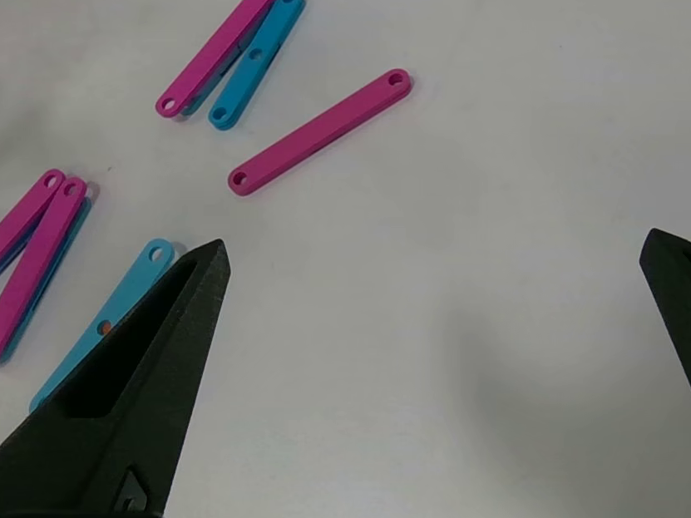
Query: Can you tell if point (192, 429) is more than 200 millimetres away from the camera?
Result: Yep
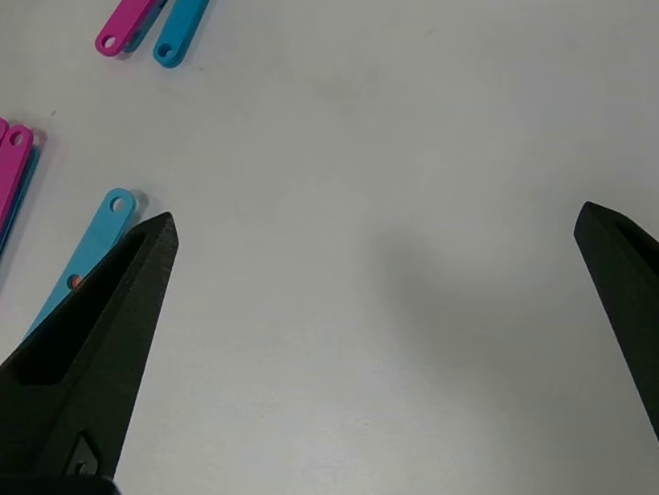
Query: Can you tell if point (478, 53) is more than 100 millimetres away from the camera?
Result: Yep
